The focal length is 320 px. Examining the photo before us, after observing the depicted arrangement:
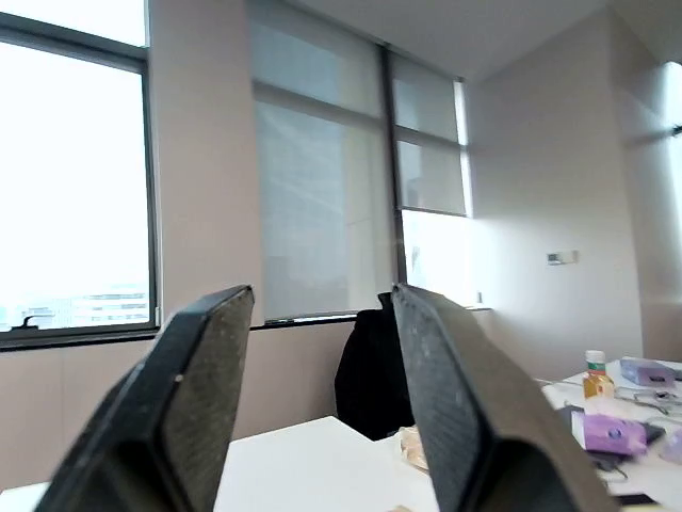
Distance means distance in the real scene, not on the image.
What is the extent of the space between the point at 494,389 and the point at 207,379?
5.7 cm

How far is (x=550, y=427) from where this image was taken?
0.05 meters

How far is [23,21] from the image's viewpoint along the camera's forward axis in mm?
1205

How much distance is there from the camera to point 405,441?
81.3 cm

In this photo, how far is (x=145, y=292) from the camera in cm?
140.8

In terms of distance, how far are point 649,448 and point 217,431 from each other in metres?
1.04

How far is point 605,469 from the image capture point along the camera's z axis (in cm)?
68.6

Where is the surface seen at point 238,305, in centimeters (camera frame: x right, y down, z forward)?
(-2.6, 0.8, 8.8)

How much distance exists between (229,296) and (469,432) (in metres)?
0.06

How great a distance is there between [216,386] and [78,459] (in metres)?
0.03

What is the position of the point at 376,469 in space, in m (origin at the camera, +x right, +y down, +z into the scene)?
(0.092, 0.420, 0.698)

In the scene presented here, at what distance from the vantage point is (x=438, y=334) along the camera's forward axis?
6.8 centimetres

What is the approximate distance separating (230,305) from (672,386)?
1680 mm

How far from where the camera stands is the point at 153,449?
55mm

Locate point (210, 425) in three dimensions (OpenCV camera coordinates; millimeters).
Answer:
(-27, 33, 71)

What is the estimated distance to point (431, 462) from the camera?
7.4 centimetres

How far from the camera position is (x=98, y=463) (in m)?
0.05

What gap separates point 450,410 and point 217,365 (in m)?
0.05
